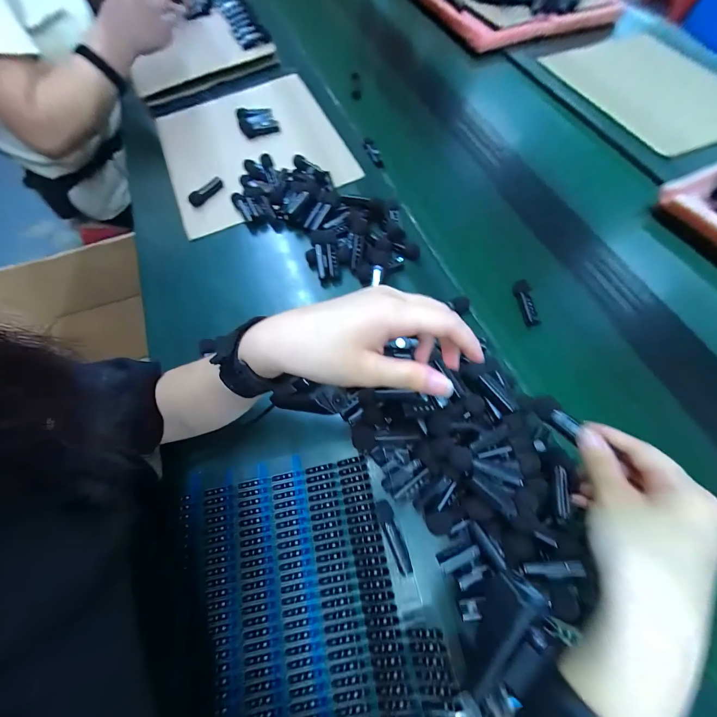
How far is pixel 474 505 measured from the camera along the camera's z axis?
0.903 feet

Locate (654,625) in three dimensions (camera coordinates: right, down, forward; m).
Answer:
(0.133, 0.120, 0.137)

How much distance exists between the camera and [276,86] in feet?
2.084

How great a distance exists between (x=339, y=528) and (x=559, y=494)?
20.6 cm

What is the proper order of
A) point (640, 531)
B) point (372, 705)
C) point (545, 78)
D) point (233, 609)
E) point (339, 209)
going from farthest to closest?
point (545, 78)
point (339, 209)
point (233, 609)
point (372, 705)
point (640, 531)

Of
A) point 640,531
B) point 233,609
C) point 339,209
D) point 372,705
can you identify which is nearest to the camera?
point 640,531

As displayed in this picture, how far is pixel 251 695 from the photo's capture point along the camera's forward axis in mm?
256

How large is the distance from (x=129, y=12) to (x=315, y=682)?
1.086 m

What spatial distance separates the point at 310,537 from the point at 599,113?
2.900 feet

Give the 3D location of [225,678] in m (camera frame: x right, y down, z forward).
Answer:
(-0.114, 0.274, 0.261)

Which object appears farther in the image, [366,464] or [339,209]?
[339,209]

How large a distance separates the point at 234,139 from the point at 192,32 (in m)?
0.261

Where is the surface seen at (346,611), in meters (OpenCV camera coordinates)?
(-0.011, 0.227, 0.274)

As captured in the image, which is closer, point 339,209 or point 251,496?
point 251,496

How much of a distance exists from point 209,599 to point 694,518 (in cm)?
36.3

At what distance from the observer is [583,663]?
0.471 ft

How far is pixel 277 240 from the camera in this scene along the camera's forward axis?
1.596 ft

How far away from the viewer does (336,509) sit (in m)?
0.306

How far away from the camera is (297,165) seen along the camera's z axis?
48.7 cm

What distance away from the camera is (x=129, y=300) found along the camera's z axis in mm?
701

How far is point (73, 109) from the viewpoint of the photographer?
0.508 m

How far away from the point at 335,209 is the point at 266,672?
533mm
